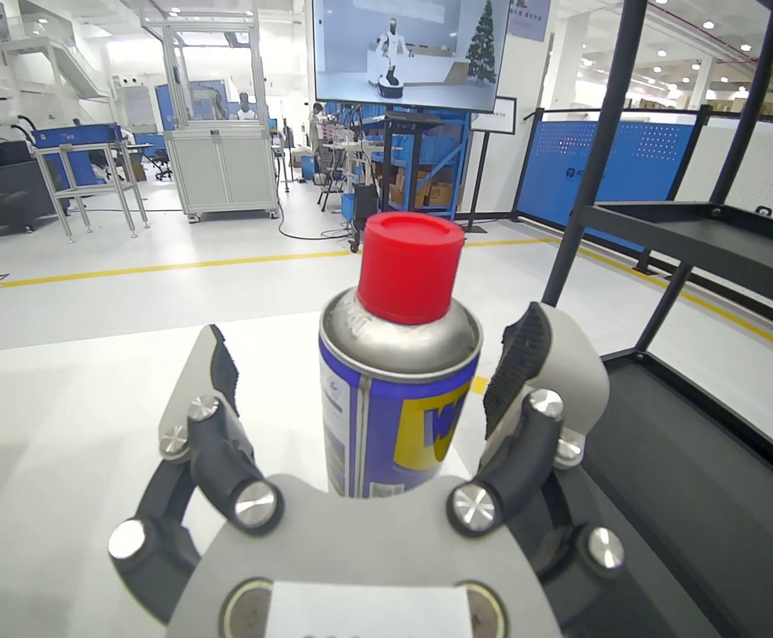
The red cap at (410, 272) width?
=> roughly 1.2 inches
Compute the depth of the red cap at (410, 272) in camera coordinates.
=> 3.5 inches or so.
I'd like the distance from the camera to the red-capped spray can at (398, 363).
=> The red-capped spray can at (398, 363) sits about 3.7 inches away.
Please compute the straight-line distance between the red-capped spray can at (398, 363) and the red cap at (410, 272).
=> I'd say 1.2 inches.
